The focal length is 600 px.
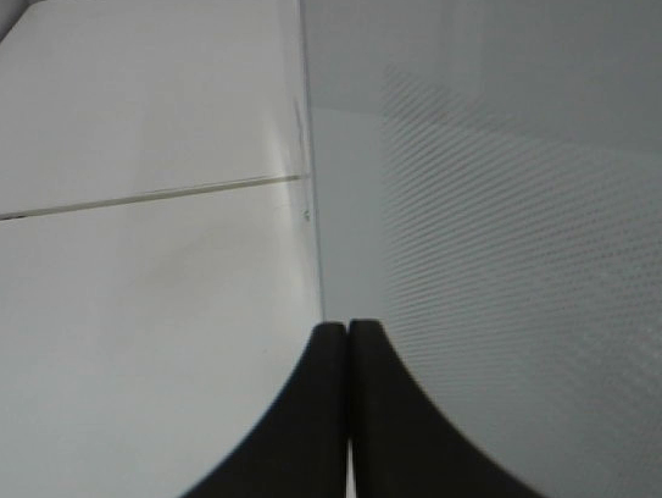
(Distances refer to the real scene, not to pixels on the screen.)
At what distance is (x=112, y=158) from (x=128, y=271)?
0.175 m

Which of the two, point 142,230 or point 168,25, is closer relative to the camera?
point 142,230

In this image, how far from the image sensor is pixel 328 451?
0.076 meters

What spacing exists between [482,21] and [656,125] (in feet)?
0.165

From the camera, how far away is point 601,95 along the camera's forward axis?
0.444 ft

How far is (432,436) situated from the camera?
79 mm

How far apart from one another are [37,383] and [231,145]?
288mm

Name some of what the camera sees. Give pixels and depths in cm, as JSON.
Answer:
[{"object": "door", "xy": [521, 209], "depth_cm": 16.8}]

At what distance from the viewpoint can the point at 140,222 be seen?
49.2 centimetres

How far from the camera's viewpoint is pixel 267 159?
55.4cm

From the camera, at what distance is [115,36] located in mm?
840

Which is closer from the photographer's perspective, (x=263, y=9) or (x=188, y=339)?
(x=188, y=339)

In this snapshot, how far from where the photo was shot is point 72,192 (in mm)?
529

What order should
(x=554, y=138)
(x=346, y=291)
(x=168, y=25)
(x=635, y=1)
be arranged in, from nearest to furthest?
1. (x=635, y=1)
2. (x=554, y=138)
3. (x=346, y=291)
4. (x=168, y=25)

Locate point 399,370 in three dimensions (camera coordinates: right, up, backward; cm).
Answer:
(1.1, -2.0, -9.7)

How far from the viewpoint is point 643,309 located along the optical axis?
0.151m

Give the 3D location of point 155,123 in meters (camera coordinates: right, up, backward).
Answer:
(-0.180, 0.129, -0.623)

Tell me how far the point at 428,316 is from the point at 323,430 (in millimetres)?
152
